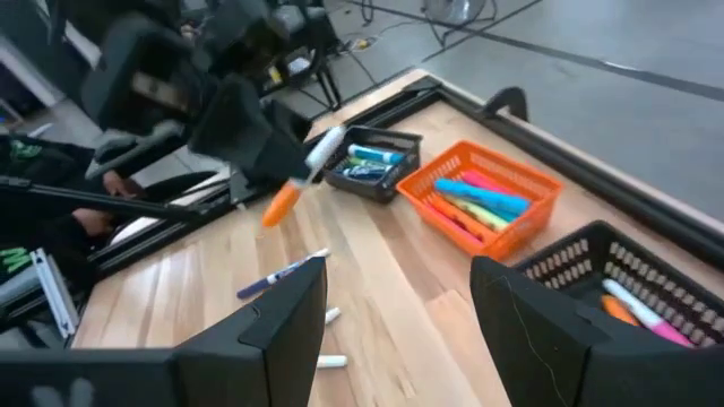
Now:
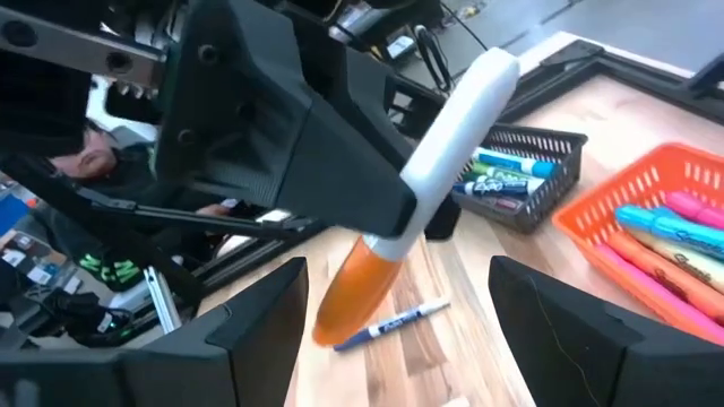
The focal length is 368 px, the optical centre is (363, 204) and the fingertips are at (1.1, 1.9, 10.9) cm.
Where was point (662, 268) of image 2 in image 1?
[456, 214]
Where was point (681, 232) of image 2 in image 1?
[466, 191]
